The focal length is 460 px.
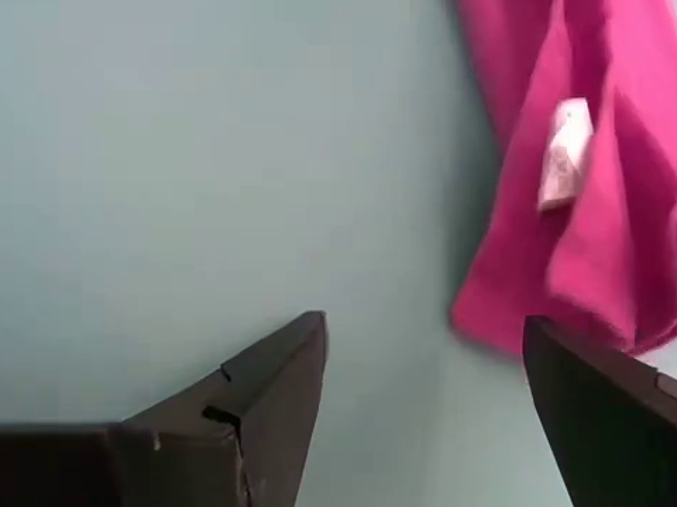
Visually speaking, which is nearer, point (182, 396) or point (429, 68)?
point (182, 396)

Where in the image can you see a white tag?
[562,152]

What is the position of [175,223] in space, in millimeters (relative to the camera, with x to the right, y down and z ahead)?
(-38, -7, 111)

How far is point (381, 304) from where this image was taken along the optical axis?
132mm

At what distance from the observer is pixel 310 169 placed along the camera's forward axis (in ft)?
0.434

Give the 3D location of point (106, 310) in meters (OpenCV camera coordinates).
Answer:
(-0.048, 0.012, 0.100)

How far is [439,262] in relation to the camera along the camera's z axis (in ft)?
0.475

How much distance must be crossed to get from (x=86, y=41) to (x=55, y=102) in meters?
0.018

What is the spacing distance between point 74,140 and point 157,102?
21mm

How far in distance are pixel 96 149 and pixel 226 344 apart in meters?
0.053

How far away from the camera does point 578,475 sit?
0.077 m

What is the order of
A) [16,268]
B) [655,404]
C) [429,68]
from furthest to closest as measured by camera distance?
[429,68] → [16,268] → [655,404]

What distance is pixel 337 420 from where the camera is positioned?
11.6 cm

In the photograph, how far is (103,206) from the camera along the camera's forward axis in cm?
10.6

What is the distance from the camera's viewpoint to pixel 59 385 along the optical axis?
3.68 inches

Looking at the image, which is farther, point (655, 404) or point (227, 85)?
point (227, 85)

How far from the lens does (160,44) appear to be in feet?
0.396

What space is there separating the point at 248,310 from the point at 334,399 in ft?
0.103
